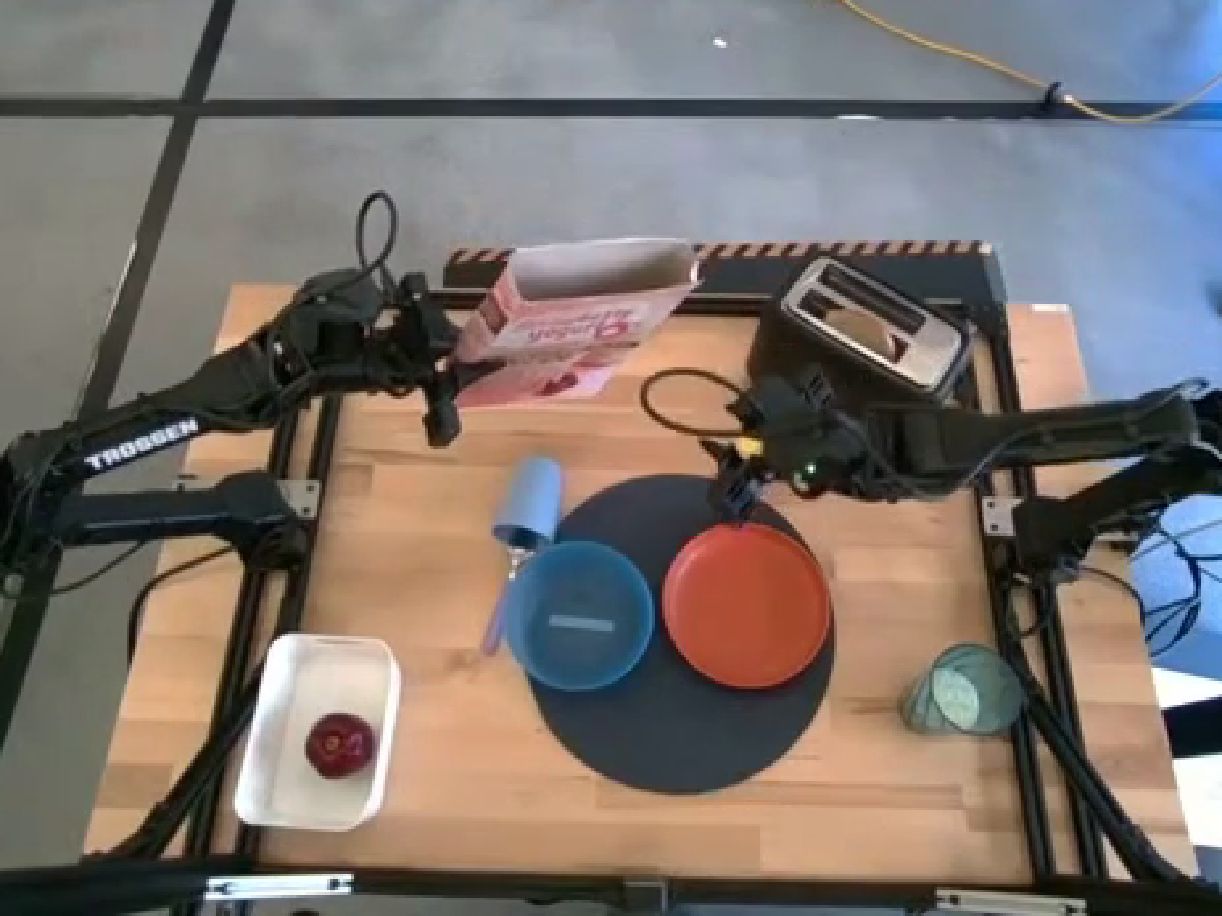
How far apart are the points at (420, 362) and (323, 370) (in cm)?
9.1
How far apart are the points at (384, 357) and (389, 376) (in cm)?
2.0
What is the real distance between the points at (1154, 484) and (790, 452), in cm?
34.9
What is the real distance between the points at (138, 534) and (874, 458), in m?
0.706
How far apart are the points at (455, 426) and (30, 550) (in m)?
0.375
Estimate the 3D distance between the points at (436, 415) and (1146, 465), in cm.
67.5
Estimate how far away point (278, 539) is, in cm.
94.8
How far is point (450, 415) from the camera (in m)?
0.837
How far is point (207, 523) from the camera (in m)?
0.881
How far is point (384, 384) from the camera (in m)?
0.840
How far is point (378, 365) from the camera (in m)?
0.821
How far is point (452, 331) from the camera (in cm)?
87.8
